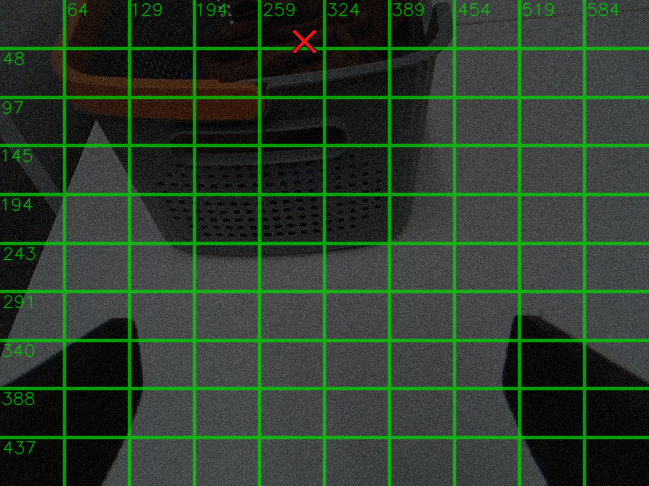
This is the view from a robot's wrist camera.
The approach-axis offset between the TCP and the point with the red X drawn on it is 14.9 inches.
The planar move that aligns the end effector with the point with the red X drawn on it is 0.4 inches left and 2.5 inches up.
